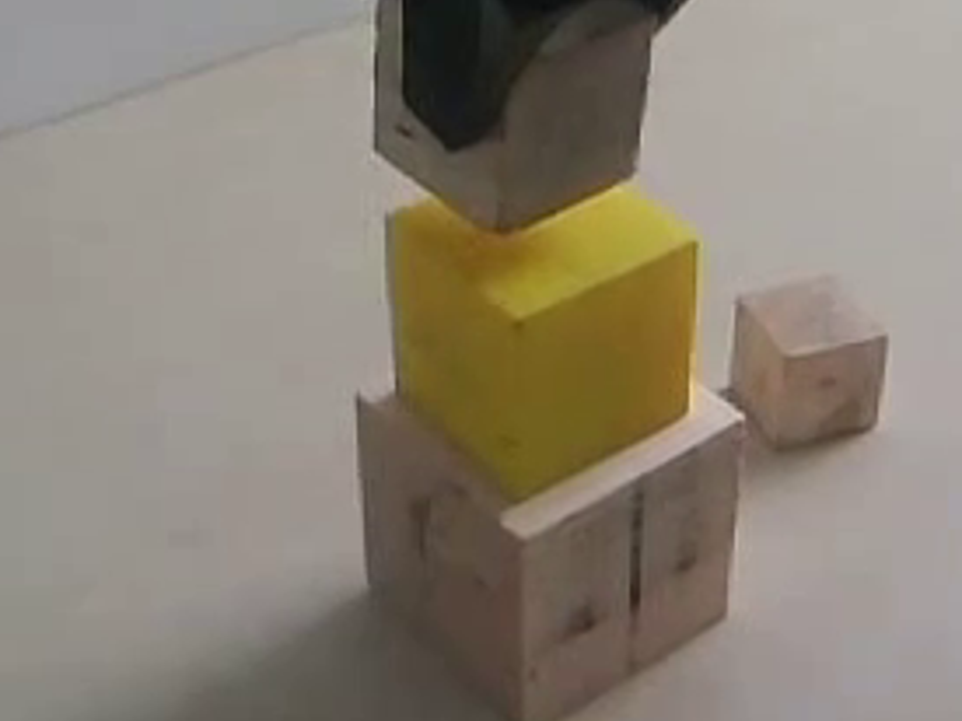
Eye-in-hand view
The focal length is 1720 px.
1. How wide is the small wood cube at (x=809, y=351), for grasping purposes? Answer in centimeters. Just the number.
5.2
